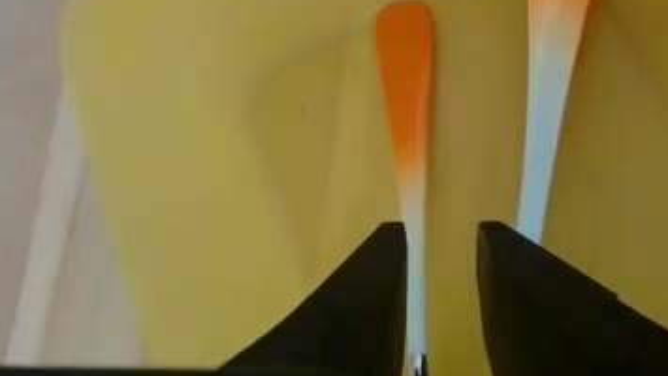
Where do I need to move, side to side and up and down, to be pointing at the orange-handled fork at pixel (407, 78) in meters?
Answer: left 0.003 metres and up 0.013 metres
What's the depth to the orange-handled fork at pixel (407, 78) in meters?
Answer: approximately 0.173 metres
